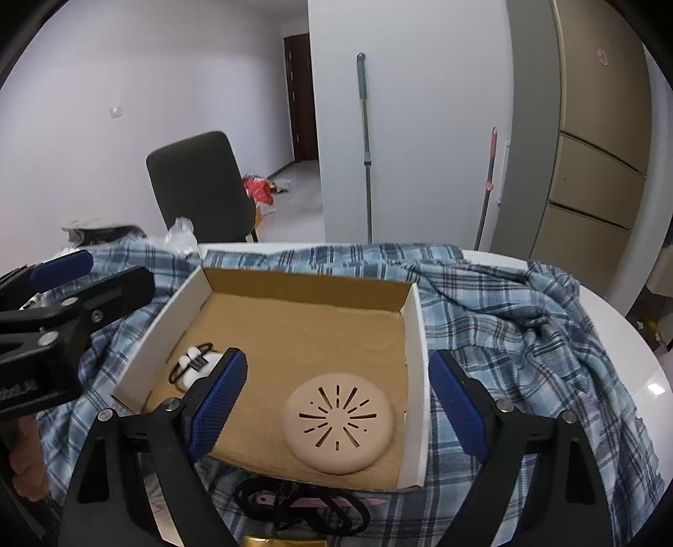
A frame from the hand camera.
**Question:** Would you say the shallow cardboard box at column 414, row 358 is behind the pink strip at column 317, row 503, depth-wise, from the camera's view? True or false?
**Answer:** true

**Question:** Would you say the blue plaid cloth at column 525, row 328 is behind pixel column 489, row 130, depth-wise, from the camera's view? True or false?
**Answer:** false

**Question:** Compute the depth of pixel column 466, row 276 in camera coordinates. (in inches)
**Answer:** 10.7

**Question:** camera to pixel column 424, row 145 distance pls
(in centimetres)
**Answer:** 103.4

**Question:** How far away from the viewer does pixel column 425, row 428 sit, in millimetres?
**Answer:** 133

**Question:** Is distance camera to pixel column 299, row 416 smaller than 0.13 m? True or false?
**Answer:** false

